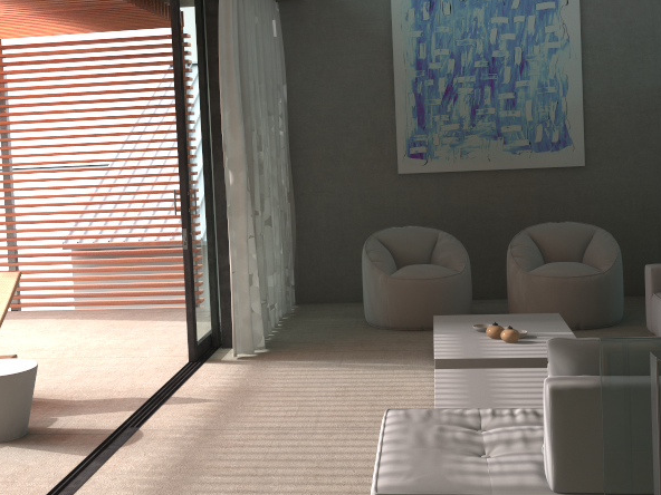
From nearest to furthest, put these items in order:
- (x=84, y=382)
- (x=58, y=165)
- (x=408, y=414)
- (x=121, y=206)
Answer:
1. (x=408, y=414)
2. (x=84, y=382)
3. (x=121, y=206)
4. (x=58, y=165)

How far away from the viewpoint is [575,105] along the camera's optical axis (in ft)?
30.1

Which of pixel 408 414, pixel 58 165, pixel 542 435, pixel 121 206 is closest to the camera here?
pixel 542 435

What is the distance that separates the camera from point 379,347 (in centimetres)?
755

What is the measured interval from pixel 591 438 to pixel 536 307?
4712mm

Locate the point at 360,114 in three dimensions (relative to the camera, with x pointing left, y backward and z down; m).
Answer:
(-0.28, -9.43, -1.28)

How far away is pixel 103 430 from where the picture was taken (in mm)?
5664

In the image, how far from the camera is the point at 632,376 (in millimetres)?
2880

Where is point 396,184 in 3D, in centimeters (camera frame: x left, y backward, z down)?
(-63, -946, -61)

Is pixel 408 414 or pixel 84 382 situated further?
pixel 84 382

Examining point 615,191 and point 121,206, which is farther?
point 121,206

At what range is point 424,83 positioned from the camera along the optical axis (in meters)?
9.30

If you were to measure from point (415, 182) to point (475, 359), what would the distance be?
3.72 metres

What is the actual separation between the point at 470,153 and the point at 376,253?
1.61 meters

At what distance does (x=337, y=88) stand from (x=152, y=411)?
441cm

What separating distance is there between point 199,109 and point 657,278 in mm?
3623

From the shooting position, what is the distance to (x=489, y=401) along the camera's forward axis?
16.4 feet

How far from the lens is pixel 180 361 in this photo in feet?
24.3

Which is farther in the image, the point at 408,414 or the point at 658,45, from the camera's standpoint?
the point at 658,45

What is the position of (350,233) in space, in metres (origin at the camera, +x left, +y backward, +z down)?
(-0.19, -9.56, -0.14)

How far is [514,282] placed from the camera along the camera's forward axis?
8.15 metres

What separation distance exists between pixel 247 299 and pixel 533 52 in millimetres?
3785

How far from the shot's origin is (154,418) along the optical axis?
581 cm
